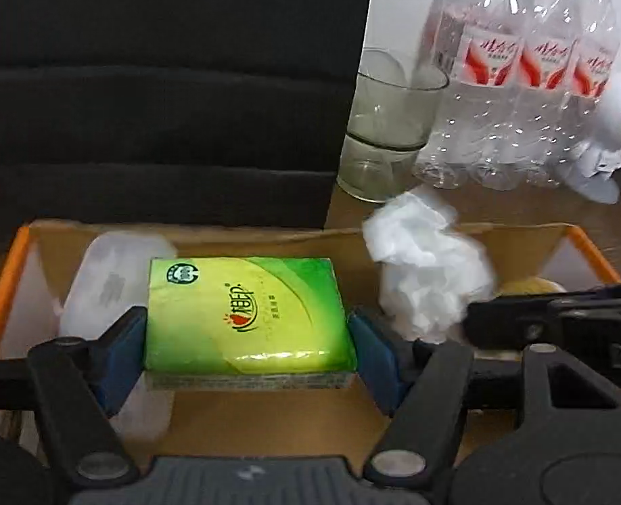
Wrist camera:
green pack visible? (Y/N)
Y.
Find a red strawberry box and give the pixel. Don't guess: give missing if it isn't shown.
missing
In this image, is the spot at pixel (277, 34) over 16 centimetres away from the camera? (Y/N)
Y.
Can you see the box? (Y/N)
Y.
